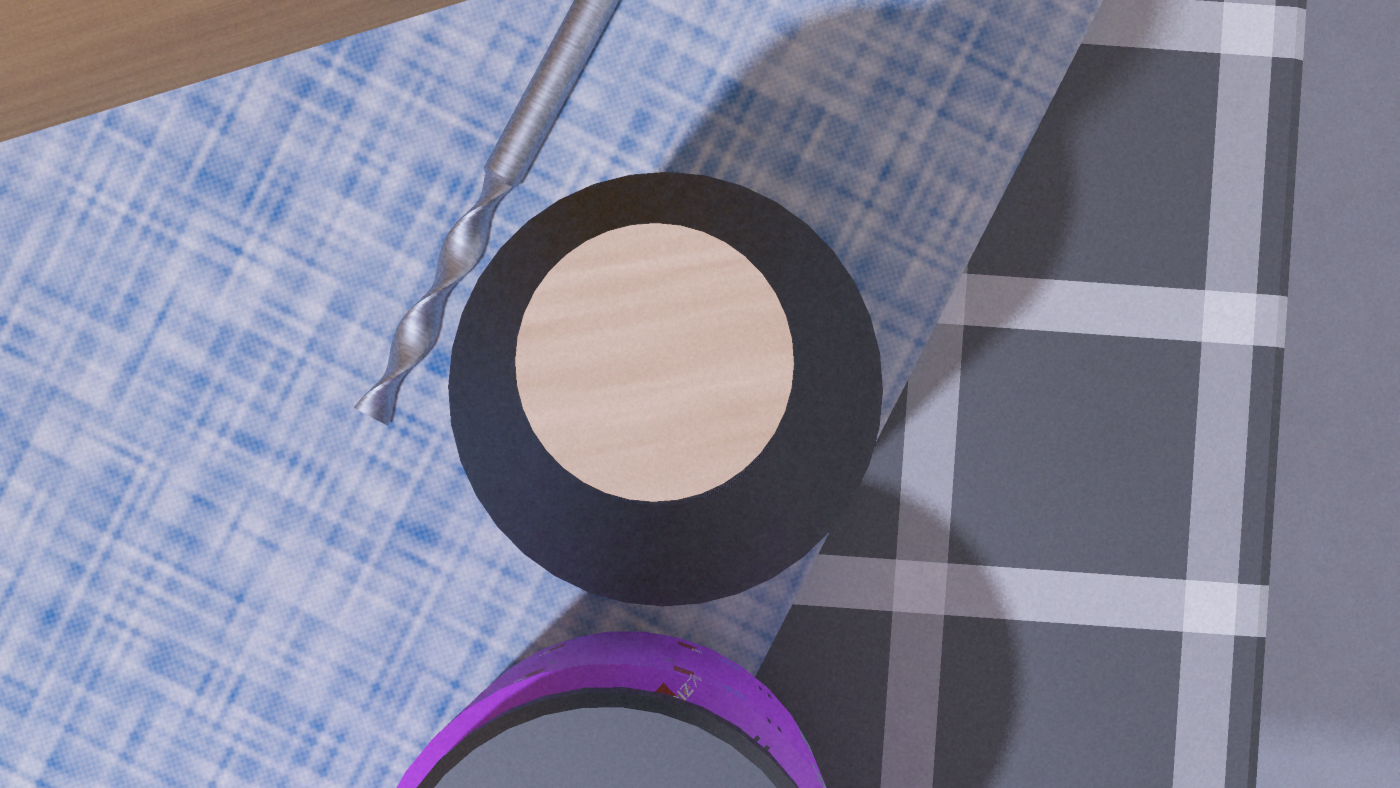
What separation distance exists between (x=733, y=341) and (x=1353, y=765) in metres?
1.22

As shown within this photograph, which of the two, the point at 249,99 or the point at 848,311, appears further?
the point at 249,99

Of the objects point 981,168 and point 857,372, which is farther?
point 981,168

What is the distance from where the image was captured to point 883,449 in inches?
22.21

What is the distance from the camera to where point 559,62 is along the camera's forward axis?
55.7 centimetres

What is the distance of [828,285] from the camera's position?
41.3 cm

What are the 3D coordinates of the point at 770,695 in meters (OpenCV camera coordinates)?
(0.012, 0.053, 0.536)

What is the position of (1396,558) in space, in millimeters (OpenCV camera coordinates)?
(339, 80, 1496)

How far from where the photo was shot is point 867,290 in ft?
1.85

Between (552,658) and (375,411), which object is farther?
(375,411)

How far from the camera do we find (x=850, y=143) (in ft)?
1.85

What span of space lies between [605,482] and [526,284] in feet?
0.25

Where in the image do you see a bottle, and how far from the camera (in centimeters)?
(665, 389), 33.1 centimeters

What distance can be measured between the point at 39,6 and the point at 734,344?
174mm

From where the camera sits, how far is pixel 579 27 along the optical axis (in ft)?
1.83

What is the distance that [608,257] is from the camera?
332 mm

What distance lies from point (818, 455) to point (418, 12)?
0.19m

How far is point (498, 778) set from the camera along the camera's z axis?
17.09 inches
